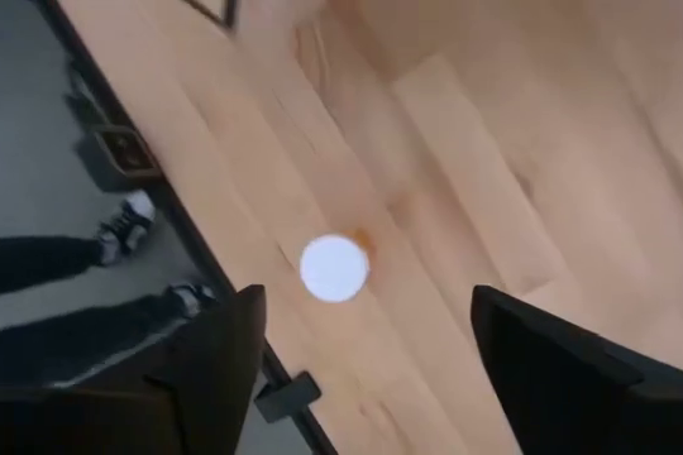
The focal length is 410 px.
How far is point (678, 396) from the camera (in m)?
0.052
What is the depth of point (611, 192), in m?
0.287
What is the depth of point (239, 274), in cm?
35.6
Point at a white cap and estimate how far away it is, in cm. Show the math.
Position in the image: (333, 257)
Edge pixels: (309, 243), (357, 291)
Span in pixels = √((357 − 309)² + (291 − 243)²) = 68 px
True span ≈ 4.3 cm
Depth = focal length × true span / span in pixels = 410 × 4.3 / 68 = 25.9 cm
